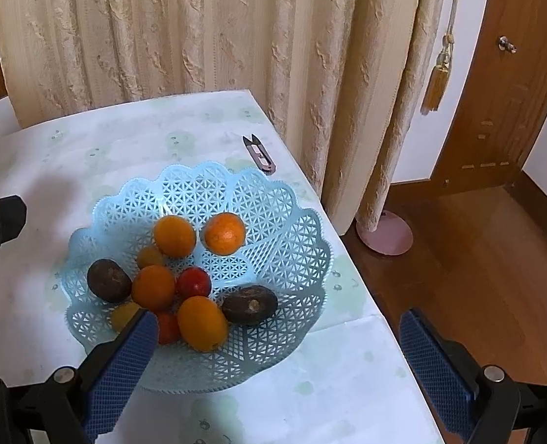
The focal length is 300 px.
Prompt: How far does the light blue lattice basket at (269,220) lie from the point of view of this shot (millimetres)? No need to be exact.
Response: It's 277mm away.

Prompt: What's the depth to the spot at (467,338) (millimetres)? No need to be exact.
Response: 942mm, roughly.

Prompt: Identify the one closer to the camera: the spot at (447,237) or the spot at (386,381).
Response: The spot at (386,381), by the look of it.

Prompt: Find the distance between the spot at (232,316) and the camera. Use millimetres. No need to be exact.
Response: It's roughly 209mm from the lens.

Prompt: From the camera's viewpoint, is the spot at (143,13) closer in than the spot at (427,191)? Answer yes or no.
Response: yes

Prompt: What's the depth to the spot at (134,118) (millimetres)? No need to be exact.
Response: The spot at (134,118) sits about 475mm away.

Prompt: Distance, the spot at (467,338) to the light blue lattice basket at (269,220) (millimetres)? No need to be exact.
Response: Straight line: 1115mm.

